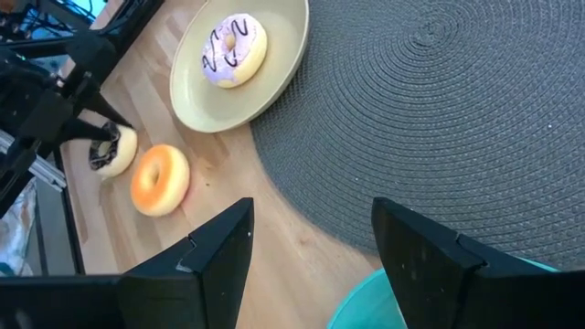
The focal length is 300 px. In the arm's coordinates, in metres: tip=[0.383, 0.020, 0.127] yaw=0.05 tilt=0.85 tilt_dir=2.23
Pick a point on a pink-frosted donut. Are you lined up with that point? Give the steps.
Pink-frosted donut: pixel (235, 47)
Where the gripper would land if it went straight down: (403, 234)
Gap right in the picture ~ -0.141 m
Gap up in the picture ~ 0.194 m
Picture right, in the arm's axes = (cos(yaw), sin(yaw)) = (cos(0.05), sin(0.05)) = (0.999, 0.050)
Picture up, in the arm's axes = (-sin(yaw), cos(yaw)) = (-0.050, 0.999)
Move = gap right * picture right + gap up * picture up = -0.141 * (0.999, 0.050) + 0.194 * (-0.050, 0.999) = (-0.151, 0.187) m
Goal = tip + move = (0.383, 0.020) + (-0.151, 0.187) = (0.232, 0.207) m
Length of the move = sqrt((-0.151)**2 + 0.187**2) = 0.240 m
Lined up (within 0.02 m)? 0.240 >= 0.02, so no
